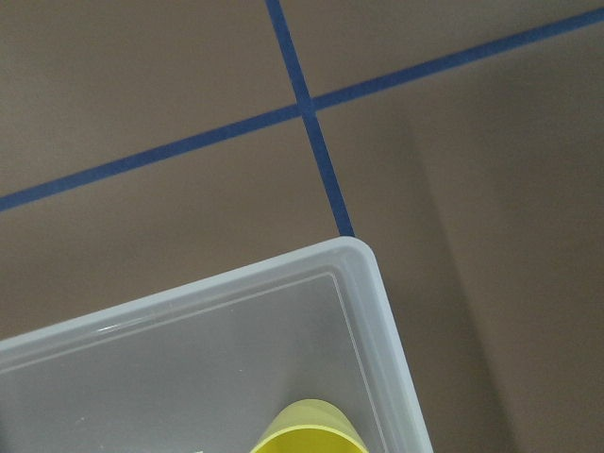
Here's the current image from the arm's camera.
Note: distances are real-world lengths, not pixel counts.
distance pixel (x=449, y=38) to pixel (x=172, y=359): 13.0 in
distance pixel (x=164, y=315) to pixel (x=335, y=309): 5.1 in
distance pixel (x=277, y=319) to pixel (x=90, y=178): 7.3 in
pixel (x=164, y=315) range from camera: 13.0 in
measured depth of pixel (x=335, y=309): 12.9 in
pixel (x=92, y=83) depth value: 14.1 in
